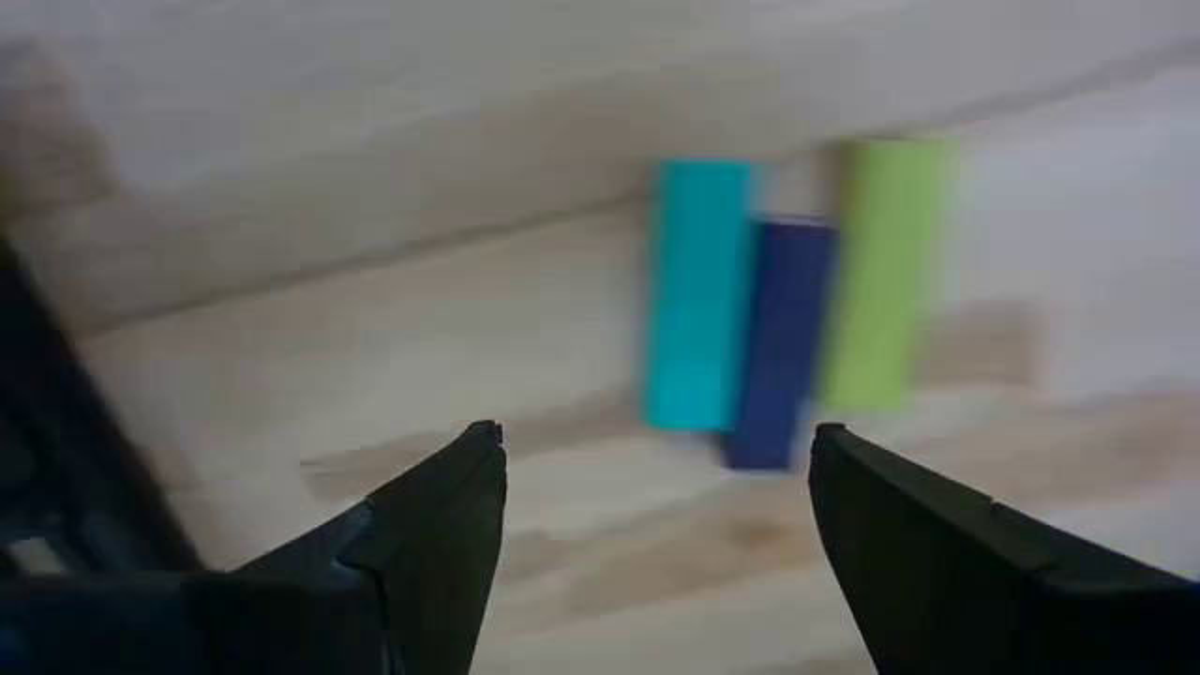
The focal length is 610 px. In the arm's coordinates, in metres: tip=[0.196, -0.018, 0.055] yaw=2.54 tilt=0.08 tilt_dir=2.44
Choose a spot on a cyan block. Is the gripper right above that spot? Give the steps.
Cyan block: at (698, 293)
Where the gripper would land: (621, 319)
Gap right in the image ≈ 0.020 m
Gap up in the image ≈ 0.012 m
Image right, in the arm's axes = (cos(yaw), sin(yaw)) = (cos(2.54), sin(2.54)) = (-0.824, 0.566)
Image up, in the arm's axes = (-sin(yaw), cos(yaw)) = (-0.566, -0.824)
Move = gap right * image right + gap up * image up = 0.020 * (-0.824, 0.566) + 0.012 * (-0.566, -0.824) = (-0.023, 0.001) m
New position = tip + move = (0.196, -0.018) + (-0.023, 0.001) = (0.173, -0.017) m
Distance to move = sqrt((-0.023)^2 + 0.001^2) = 0.023 m
Lined up (within 0.02 m)? 0.023 >= 0.02, so no
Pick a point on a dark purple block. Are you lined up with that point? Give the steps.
Dark purple block: at (773, 342)
Where the gripper would land: (621, 319)
Gap right in the image ≈ 0.041 m
Gap up in the image ≈ -0.002 m
Image right, in the arm's axes = (cos(yaw), sin(yaw)) = (cos(2.54), sin(2.54)) = (-0.824, 0.566)
Image up, in the arm's axes = (-sin(yaw), cos(yaw)) = (-0.566, -0.824)
Move = gap right * image right + gap up * image up = 0.041 * (-0.824, 0.566) + (-0.002) * (-0.566, -0.824) = (-0.033, 0.025) m
New position = tip + move = (0.196, -0.018) + (-0.033, 0.025) = (0.163, 0.007) m
Distance to move = sqrt((-0.033)^2 + 0.025^2) = 0.041 m
Lined up (within 0.02 m)? 0.041 >= 0.02, so no
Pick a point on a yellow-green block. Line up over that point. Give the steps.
Yellow-green block: at (882, 269)
Where the gripper would land: (621, 319)
Gap right in the image ≈ 0.070 m
Gap up in the image ≈ 0.019 m
Image right, in the arm's axes = (cos(yaw), sin(yaw)) = (cos(2.54), sin(2.54)) = (-0.824, 0.566)
Image up, in the arm's axes = (-sin(yaw), cos(yaw)) = (-0.566, -0.824)
Move = gap right * image right + gap up * image up = 0.070 * (-0.824, 0.566) + 0.019 * (-0.566, -0.824) = (-0.068, 0.024) m
New position = tip + move = (0.196, -0.018) + (-0.068, 0.024) = (0.128, 0.006) m
Distance to move = sqrt((-0.068)^2 + 0.024^2) = 0.072 m
Lined up before moving (within 0.02 m)? 0.072 >= 0.02, so no
